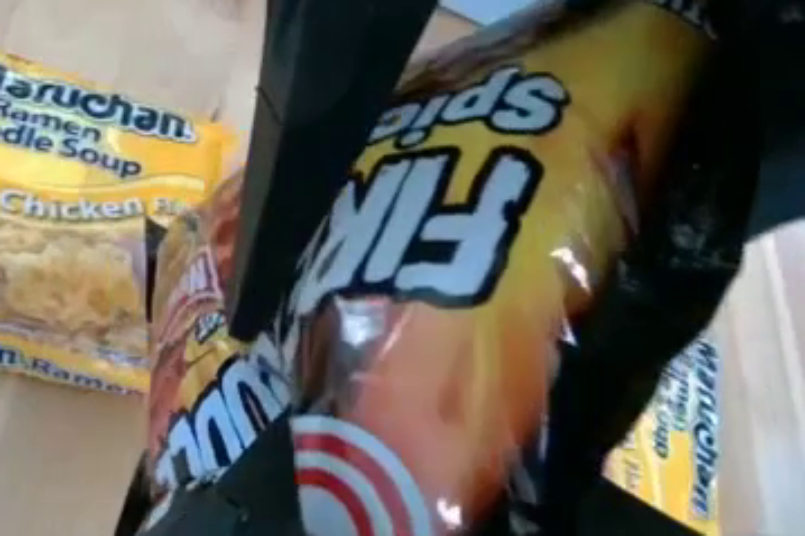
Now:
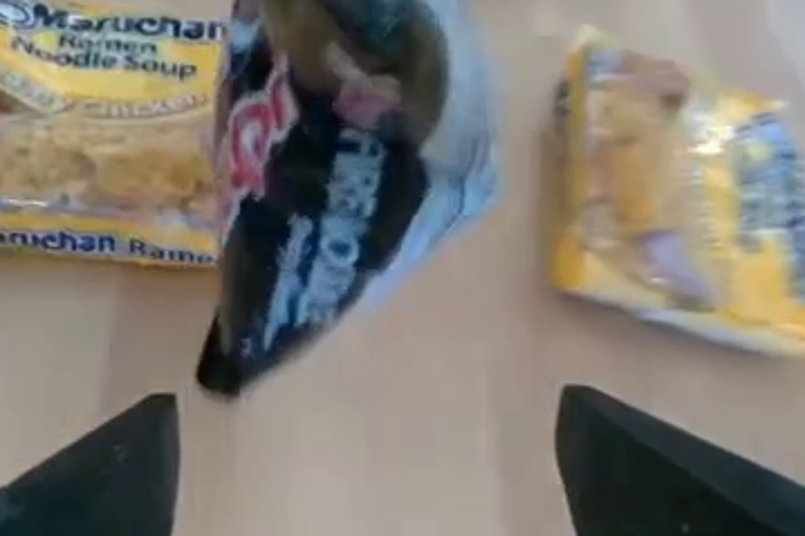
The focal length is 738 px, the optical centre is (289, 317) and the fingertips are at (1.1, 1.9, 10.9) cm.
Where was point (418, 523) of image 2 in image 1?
out of view
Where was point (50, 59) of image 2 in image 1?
out of view
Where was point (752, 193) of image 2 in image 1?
[669, 389]
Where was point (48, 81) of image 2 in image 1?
out of view
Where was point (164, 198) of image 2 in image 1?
[80, 324]
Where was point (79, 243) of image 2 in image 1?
out of view
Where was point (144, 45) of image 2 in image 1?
[87, 129]
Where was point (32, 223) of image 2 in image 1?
out of view
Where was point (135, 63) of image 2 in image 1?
[73, 151]
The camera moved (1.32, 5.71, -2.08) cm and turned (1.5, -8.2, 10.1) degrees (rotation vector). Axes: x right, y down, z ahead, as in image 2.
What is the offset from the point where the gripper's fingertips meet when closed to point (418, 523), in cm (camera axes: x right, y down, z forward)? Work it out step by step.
In image 1: out of view, so can't triangulate
Depth ≈ 23.6 cm
Right of the camera = (x − centre x) × depth ÷ focal length = (418 − 289) × 23.6 ÷ 738 = 4.1 cm
Down from the camera = (y − centre y) × depth ÷ focal length = (523 − 317) × 23.6 ÷ 738 = 6.6 cm
Offset = (right, down, depth) − fingertips = (4.1, 6.6, 23.6) − (1.1, 1.9, 10.9) = (3.0, 4.7, 12.7) cm
Between the fingers? no
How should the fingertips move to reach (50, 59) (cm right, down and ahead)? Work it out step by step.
In image 1: out of view, so can't triangulate
Depth ≈ 27.2 cm
Right of the camera = (x − centre x) × depth ÷ focal length = (50 − 289) × 27.2 ÷ 738 = -8.8 cm
Down from the camera = (y − centre y) × depth ÷ focal length = (59 − 317) × 27.2 ÷ 738 = -9.5 cm
Offset = (right, down, depth) − fingertips = (-8.8, -9.5, 27.2) − (1.1, 1.9, 10.9) = (-9.9, -11.4, 16.3) cm
Between the fingers? no
